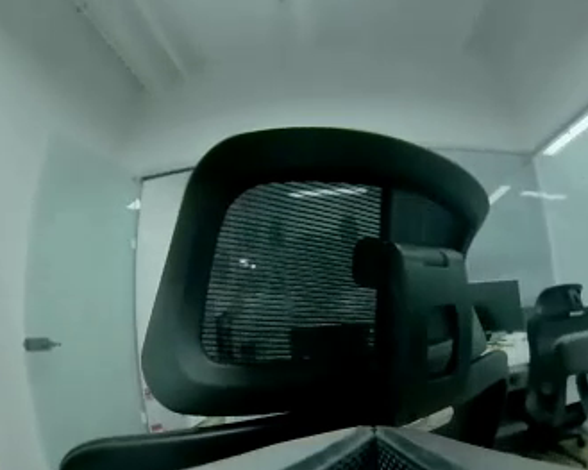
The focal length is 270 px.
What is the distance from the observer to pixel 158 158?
2.628 meters

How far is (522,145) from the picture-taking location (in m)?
1.966

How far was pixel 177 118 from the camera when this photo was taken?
2.711 meters

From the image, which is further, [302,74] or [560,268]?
[302,74]

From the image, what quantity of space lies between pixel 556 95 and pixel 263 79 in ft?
8.459

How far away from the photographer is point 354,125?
90.87 inches

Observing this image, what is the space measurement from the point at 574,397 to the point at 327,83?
10.088 feet

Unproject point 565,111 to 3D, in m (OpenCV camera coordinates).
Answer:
(1.968, -1.134, 1.430)

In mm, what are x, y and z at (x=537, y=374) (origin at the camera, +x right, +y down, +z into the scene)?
(1227, 671, 887)

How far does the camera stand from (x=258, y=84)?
263.5cm

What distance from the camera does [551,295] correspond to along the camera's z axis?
37.56 inches

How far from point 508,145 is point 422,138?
83.1 centimetres

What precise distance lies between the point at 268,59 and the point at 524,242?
9.706 feet

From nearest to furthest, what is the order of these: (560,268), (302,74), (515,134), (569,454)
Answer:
(569,454), (560,268), (515,134), (302,74)

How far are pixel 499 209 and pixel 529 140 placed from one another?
82.8 centimetres

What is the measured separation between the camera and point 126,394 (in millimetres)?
1889

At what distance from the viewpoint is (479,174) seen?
6.477 feet

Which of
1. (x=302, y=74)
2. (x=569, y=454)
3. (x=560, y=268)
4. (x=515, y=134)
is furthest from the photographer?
(x=302, y=74)

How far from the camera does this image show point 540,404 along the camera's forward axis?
0.830 metres

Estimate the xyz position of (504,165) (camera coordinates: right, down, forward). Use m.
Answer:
(1.786, -0.726, 1.956)

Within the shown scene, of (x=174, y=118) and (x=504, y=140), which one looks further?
(x=174, y=118)

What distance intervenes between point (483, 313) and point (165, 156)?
119.25 inches

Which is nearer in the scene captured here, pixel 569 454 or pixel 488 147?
pixel 569 454
